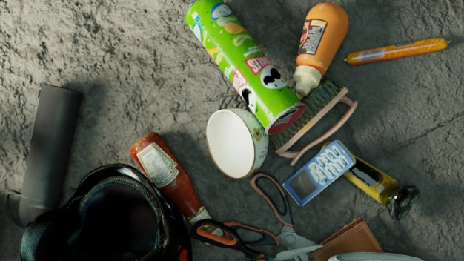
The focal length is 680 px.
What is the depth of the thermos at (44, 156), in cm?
113.6
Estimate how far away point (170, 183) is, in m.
1.08
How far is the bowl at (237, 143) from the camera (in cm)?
108.0
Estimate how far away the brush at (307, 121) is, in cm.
107.1
